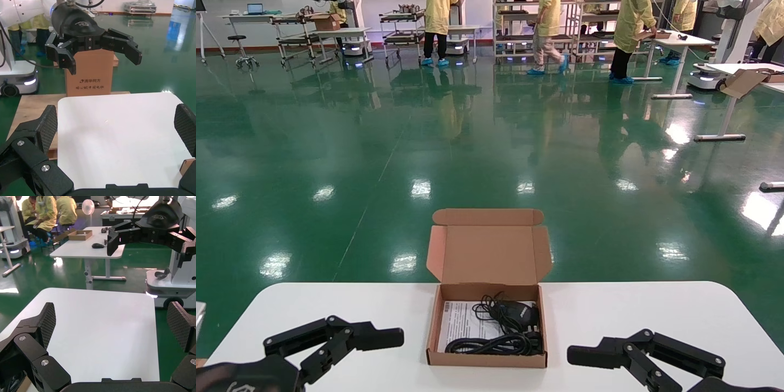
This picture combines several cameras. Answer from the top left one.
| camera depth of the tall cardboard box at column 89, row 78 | 67 in. |
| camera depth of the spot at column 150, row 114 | 31 in. |
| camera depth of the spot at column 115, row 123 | 29 in. |
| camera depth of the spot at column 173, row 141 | 26 in. |
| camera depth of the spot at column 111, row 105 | 33 in. |
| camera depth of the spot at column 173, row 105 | 33 in. |
